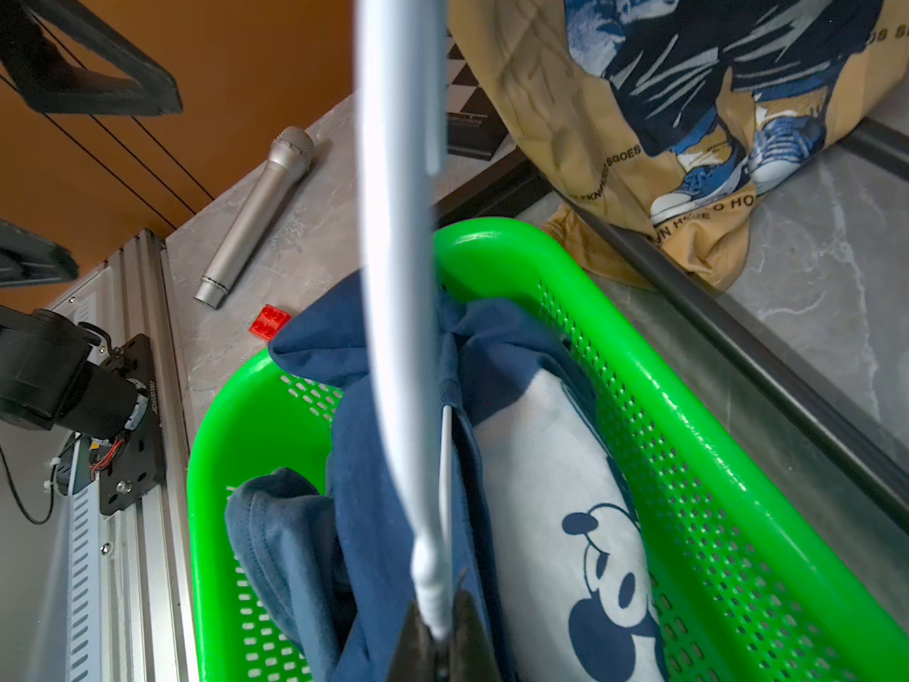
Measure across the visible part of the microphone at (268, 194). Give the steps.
Physical size ≈ 23.0 cm
Opposite edges: (210, 306), (303, 130)
Size in the image = sqrt((303 - 210)^2 + (306 - 130)^2) = 199 px
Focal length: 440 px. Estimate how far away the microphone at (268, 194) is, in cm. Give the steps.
Distance = focal length * physical size / size in the image = 440 * 23.0 / 199 = 50.9 cm
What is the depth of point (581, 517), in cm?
20.3
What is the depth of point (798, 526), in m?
0.16
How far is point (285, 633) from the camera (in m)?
0.24
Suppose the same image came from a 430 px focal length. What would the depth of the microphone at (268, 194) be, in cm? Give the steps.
Distance = focal length * physical size / size in the image = 430 * 23.0 / 199 = 49.7 cm
